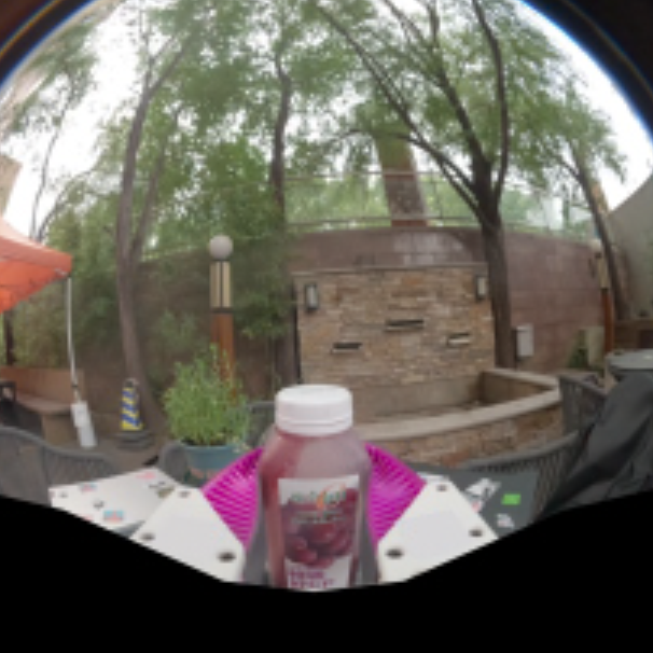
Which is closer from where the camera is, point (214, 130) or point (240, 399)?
point (240, 399)

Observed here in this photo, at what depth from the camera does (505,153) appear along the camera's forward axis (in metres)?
2.38

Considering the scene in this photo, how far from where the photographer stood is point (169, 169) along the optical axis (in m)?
2.63

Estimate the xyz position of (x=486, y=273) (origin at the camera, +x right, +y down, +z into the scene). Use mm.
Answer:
(2042, -689, 3141)

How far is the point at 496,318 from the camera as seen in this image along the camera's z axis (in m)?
3.12

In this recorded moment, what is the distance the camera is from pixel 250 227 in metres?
2.67

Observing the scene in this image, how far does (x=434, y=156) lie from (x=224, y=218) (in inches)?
104.73

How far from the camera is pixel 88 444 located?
6.328 feet

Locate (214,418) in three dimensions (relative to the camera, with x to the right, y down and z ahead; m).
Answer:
(-0.210, 0.174, 0.485)

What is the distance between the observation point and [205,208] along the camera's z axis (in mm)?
2665

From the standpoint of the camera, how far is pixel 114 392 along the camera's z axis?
2606 millimetres

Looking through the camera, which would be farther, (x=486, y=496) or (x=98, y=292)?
(x=98, y=292)

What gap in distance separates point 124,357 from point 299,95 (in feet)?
13.14

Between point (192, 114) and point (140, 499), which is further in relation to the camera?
point (192, 114)

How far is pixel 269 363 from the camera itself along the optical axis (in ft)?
9.04

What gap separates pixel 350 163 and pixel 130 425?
3.86 meters

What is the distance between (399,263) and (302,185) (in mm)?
1418

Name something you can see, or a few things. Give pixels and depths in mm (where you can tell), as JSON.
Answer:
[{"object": "potted plant", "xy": [202, 405], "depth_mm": 484}, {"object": "light table", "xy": [114, 502], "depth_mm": 321}, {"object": "bottle", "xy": [315, 492]}, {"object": "fountain", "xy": [396, 315], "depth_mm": 3053}]
